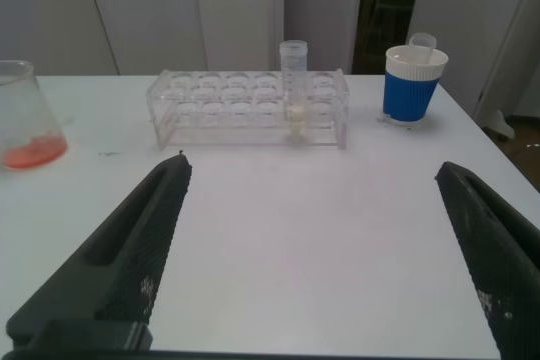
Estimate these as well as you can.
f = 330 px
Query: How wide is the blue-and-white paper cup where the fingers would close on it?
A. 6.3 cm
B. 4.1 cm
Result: A
